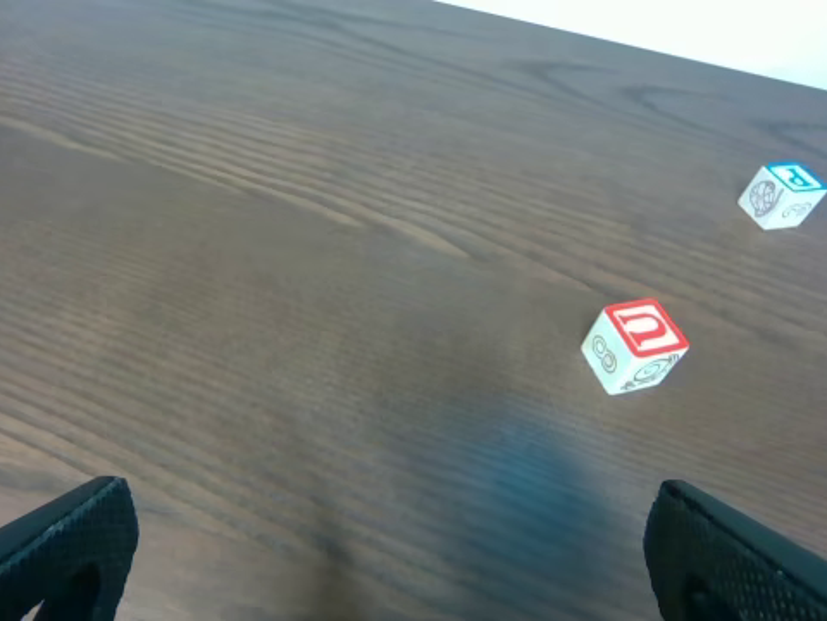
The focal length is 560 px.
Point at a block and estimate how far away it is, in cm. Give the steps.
Pixel: (636, 344)
Edges: (594, 370), (671, 319)
Span in pixels = sqrt((671 - 594)**2 + (370 - 319)**2) = 92 px
Physical span ~ 4.2 cm
Depth = focal length * physical span / span in pixels = 560 * 4.2 / 92 = 25.6 cm
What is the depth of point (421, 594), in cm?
19.9
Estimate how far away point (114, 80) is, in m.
0.40
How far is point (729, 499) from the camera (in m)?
0.23
